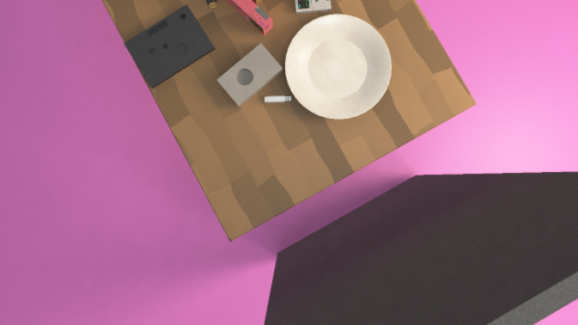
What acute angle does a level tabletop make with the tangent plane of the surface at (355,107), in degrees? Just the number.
28
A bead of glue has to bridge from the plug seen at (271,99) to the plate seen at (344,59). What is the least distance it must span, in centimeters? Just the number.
1.4
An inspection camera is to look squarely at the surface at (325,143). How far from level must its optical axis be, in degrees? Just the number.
90
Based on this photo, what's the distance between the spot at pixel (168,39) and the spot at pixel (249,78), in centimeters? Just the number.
16.5
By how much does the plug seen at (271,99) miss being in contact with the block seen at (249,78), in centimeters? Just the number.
1.6
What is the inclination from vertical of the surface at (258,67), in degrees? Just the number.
90
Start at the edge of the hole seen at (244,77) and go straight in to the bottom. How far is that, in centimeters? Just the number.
1.4
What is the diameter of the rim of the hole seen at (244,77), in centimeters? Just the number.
3.1
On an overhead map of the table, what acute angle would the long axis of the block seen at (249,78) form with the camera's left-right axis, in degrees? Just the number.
40
